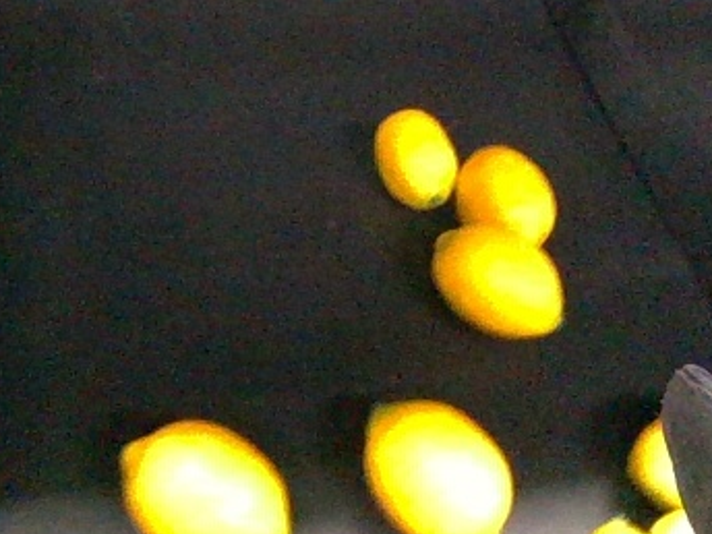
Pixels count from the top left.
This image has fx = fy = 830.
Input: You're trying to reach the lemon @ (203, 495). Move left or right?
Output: The lemon @ (203, 495)? left.
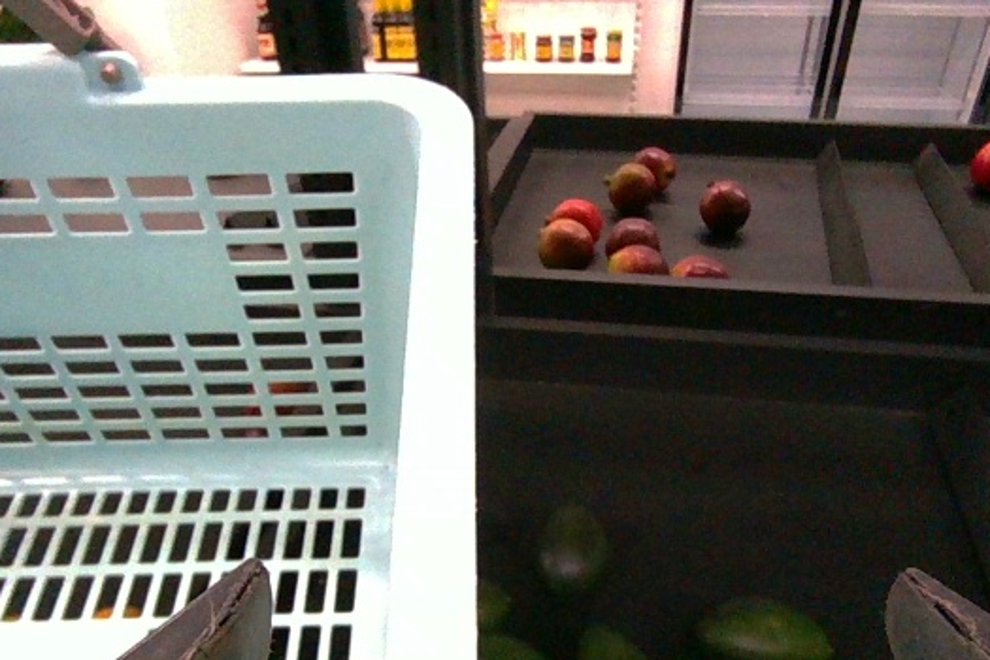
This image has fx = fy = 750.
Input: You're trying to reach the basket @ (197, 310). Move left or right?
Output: The basket @ (197, 310)? left.
